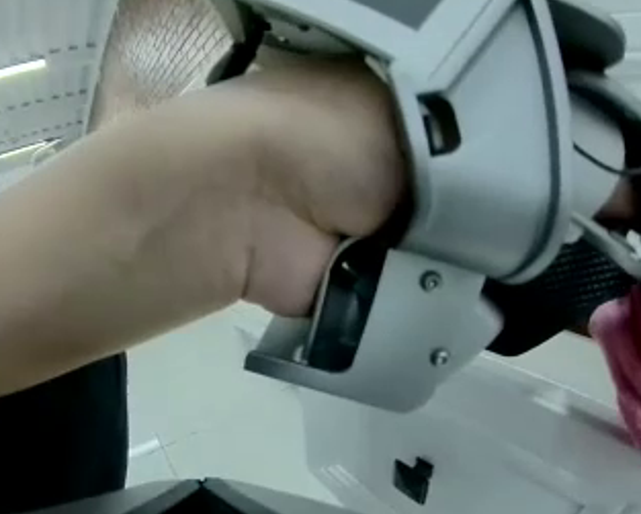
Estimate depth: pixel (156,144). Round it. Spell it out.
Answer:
Three inches
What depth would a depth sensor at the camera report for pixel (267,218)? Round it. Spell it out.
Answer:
Four inches
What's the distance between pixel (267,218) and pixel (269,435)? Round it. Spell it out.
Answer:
Twenty-seven inches
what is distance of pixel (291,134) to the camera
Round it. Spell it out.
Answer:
Three inches
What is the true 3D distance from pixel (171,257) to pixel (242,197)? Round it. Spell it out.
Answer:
One inch
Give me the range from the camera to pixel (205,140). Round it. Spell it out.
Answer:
Three inches
